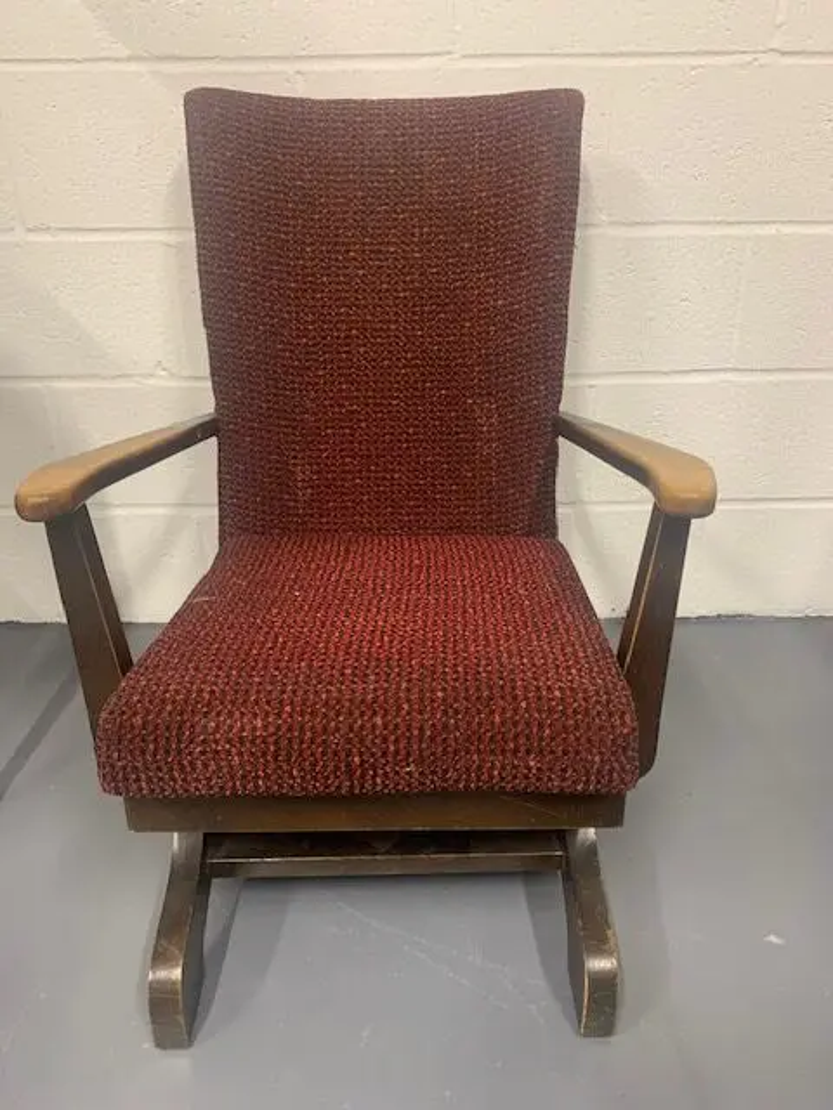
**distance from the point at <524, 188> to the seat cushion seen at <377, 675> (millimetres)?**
627

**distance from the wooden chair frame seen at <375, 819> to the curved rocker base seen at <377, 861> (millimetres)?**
193

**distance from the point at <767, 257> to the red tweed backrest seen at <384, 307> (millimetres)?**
594

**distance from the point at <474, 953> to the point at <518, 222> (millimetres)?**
827

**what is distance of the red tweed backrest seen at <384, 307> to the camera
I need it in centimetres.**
158.6

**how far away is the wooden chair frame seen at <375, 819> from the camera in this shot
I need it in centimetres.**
131.2

